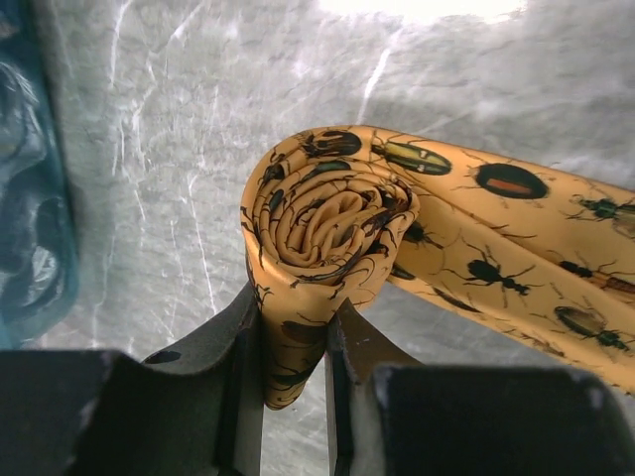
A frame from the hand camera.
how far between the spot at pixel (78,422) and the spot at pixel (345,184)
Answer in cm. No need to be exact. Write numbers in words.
twelve centimetres
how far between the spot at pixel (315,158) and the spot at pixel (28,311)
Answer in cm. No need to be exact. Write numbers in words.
thirty-one centimetres
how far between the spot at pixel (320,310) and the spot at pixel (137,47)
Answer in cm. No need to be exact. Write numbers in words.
seventeen centimetres
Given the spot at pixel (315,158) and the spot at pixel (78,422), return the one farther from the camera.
the spot at pixel (315,158)
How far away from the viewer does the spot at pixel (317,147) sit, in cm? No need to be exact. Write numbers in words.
fourteen centimetres
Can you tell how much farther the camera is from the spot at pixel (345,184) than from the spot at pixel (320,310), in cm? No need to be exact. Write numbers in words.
three centimetres
